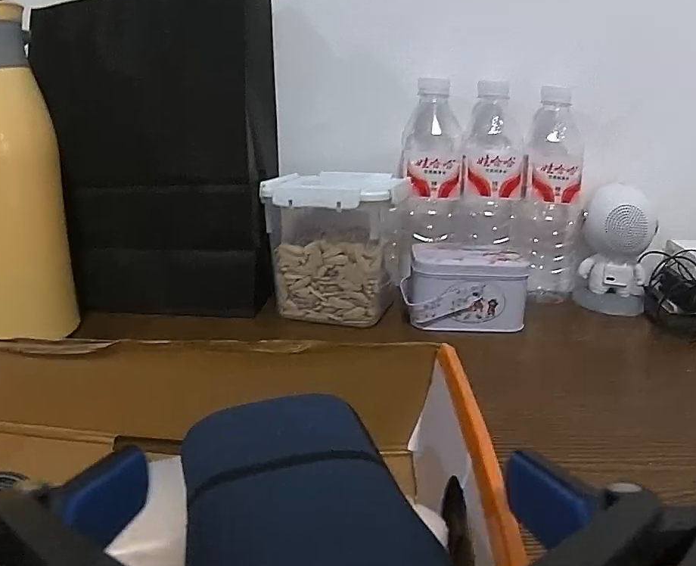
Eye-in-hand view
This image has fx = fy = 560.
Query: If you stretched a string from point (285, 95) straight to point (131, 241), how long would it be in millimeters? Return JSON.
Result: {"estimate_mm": 227}
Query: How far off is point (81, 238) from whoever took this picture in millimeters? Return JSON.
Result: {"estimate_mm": 535}
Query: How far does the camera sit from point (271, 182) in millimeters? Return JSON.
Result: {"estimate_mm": 510}
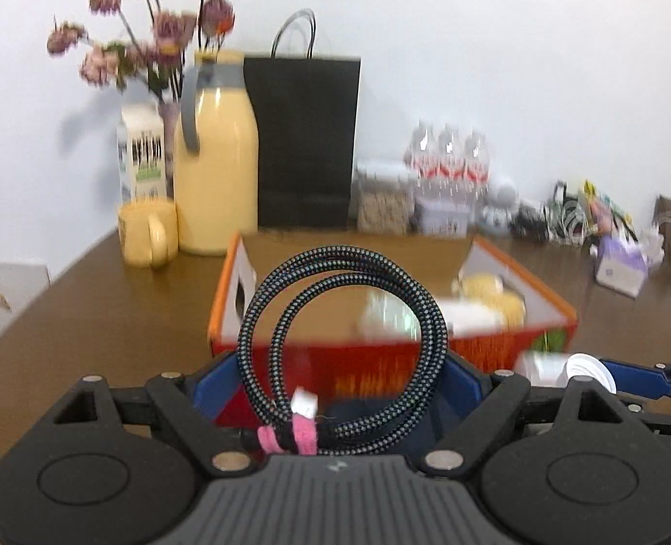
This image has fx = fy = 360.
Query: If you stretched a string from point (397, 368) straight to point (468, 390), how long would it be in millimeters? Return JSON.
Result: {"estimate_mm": 166}
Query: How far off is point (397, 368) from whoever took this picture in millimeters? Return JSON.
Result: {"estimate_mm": 271}
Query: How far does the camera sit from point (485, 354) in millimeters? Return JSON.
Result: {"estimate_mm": 283}
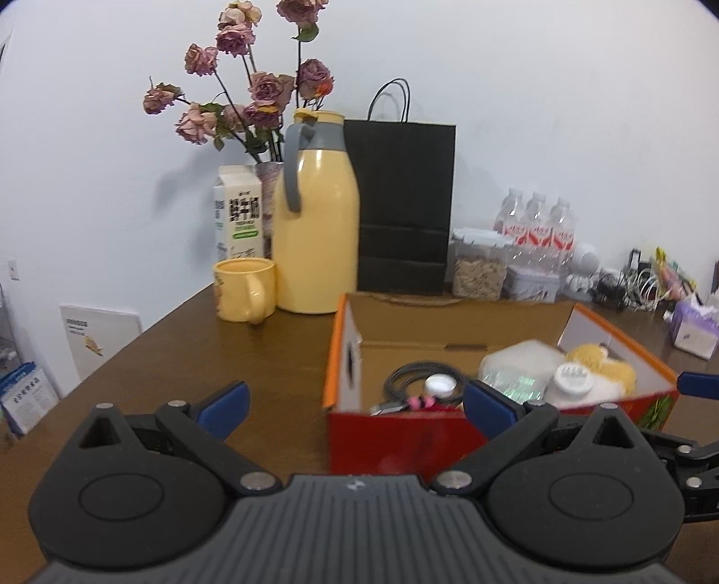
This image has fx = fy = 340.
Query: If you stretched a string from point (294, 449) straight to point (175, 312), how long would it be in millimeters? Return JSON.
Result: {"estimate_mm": 361}
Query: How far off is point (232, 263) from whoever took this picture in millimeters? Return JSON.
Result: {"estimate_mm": 519}
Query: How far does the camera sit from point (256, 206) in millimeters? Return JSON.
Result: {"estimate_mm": 575}
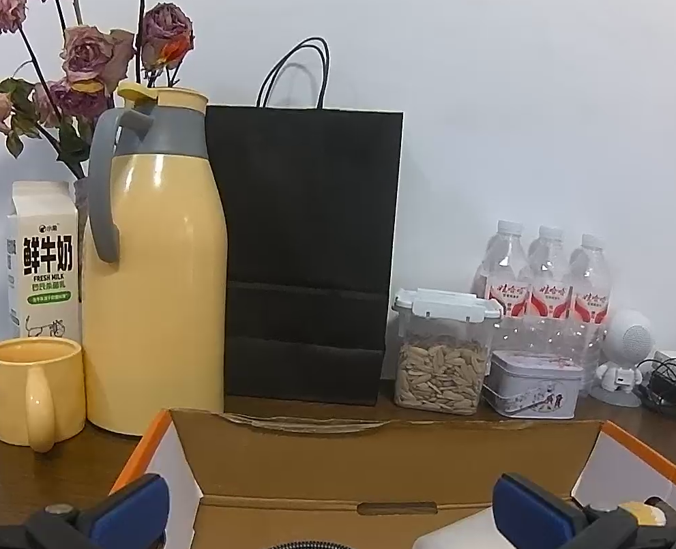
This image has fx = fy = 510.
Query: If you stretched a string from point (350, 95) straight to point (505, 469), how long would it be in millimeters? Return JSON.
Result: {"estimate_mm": 506}
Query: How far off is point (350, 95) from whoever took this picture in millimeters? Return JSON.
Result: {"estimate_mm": 656}
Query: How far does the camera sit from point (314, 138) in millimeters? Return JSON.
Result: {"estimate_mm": 552}
